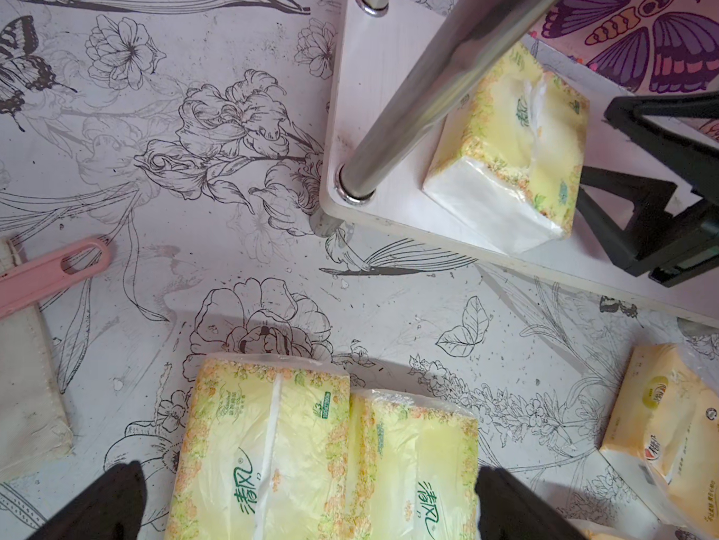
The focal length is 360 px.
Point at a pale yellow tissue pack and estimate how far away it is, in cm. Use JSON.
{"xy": [509, 155], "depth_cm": 21.9}
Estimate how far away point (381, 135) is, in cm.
19.0
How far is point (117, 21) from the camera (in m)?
0.28
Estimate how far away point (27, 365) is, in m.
0.21
